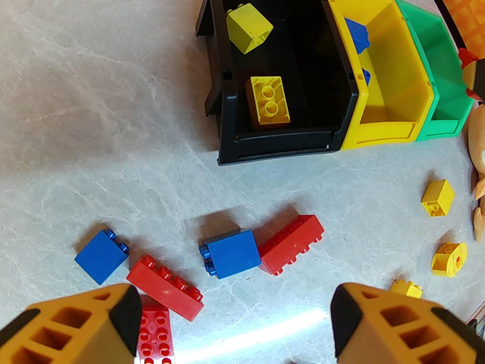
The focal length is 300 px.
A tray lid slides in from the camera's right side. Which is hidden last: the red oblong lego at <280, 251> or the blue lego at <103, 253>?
the blue lego
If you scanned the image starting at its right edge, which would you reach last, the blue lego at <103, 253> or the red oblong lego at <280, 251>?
the blue lego
